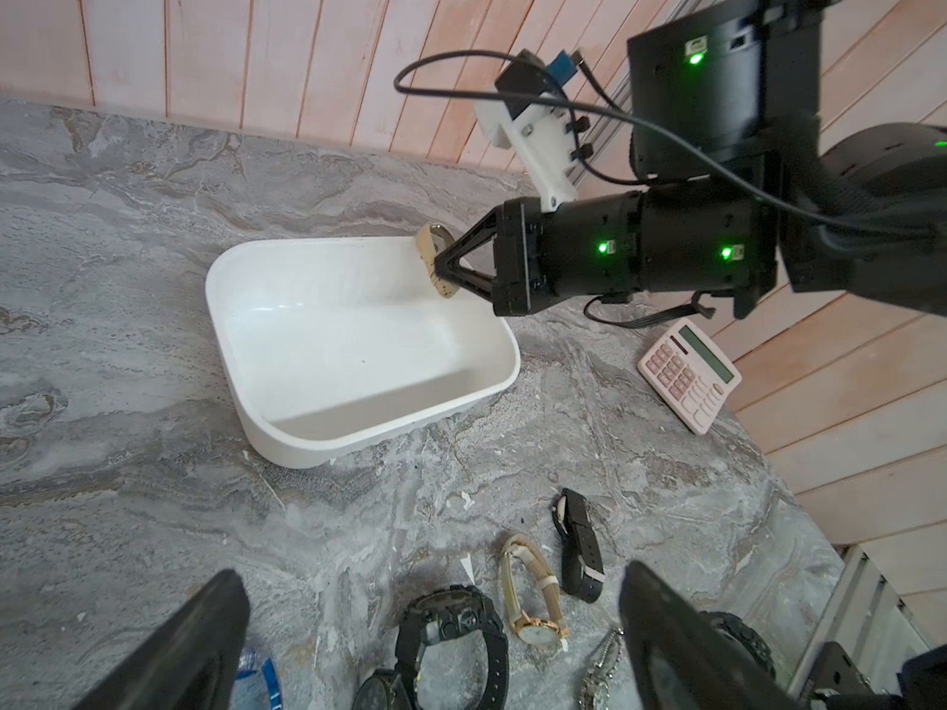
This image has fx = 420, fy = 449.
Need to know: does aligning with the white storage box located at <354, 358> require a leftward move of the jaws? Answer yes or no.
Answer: Yes
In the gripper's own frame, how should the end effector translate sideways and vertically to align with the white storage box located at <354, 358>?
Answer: Left: 68 mm and down: 85 mm
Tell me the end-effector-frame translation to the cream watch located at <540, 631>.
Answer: Right: 79 mm, down: 223 mm and forward: 121 mm
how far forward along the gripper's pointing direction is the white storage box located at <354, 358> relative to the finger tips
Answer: 259 mm
